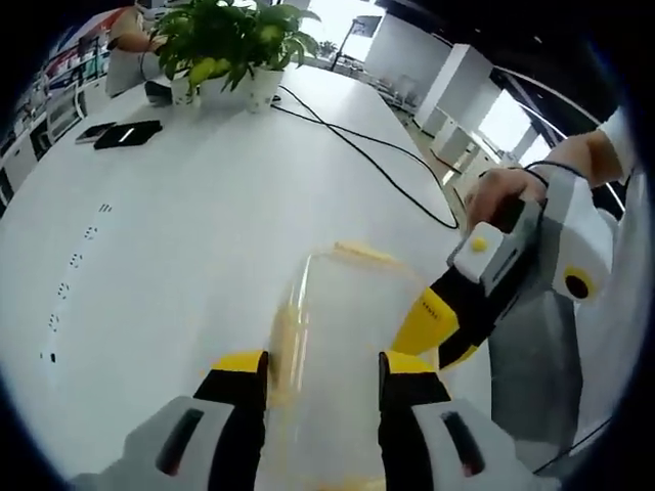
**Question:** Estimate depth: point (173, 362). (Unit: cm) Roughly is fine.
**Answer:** That's 13 centimeters.

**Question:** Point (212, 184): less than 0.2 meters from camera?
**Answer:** no

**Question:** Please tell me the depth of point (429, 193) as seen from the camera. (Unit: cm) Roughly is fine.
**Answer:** It's roughly 43 centimeters from the lens.

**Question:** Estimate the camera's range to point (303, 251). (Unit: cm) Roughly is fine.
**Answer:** Point (303, 251) sits about 24 centimeters away.

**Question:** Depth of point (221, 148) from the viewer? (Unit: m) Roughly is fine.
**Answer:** Around 0.30 meters.

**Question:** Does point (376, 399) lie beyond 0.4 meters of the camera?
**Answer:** no

